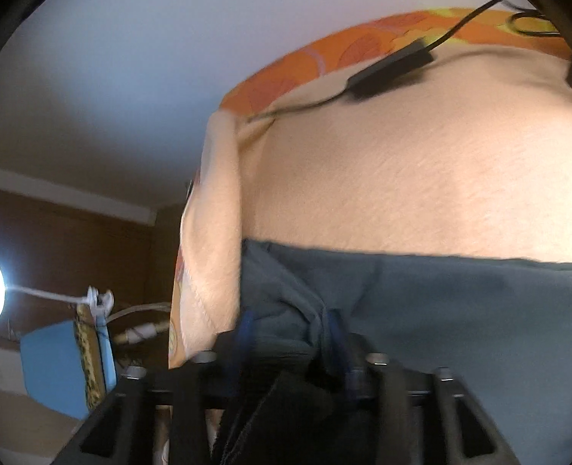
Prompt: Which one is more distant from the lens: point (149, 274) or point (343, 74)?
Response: point (149, 274)

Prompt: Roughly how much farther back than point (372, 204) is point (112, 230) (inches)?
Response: 37.6

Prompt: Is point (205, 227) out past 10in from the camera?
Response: No

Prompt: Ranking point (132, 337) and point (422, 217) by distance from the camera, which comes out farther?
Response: point (132, 337)

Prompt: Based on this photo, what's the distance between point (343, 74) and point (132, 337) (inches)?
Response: 29.5

